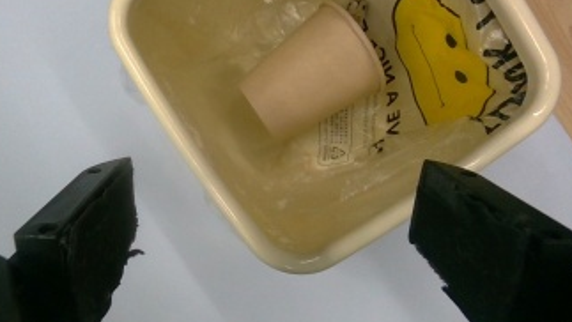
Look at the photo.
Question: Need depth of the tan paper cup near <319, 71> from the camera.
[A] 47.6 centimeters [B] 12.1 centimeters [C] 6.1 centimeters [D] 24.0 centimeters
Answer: [D] 24.0 centimeters

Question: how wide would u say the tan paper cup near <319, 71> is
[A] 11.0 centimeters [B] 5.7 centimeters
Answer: [B] 5.7 centimeters

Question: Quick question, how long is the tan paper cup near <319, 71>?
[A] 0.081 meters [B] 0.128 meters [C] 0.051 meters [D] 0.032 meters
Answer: [A] 0.081 meters

